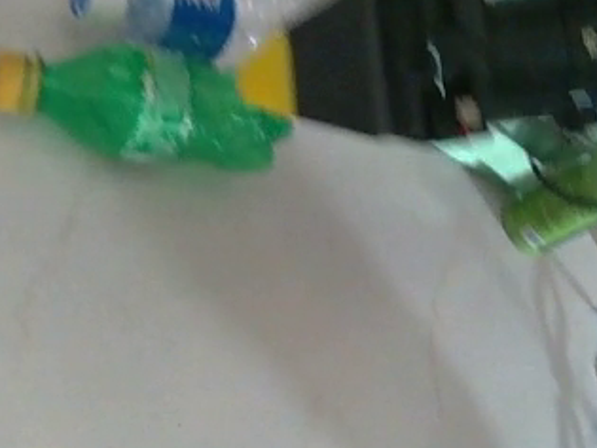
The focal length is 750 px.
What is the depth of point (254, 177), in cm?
47.3
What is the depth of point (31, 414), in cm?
31.9
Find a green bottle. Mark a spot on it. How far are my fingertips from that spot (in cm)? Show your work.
Where the fingertips would meet: at (293, 442), depth ≈ 9.4 cm
Green bottle: at (135, 103), depth ≈ 37.3 cm
Forward = object depth - fingertip depth = 37.3 - 9.4 = 27.9 cm
Right of the fingertips ≈ -7.5 cm
Down from the fingertips ≈ -6.5 cm
Straight-line distance = sqrt(forward^2 + right^2 + down^2) = sqrt(27.9^2 + (-7.5)^2 + (-6.5)^2) = 29.6 cm
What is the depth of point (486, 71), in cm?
27.5
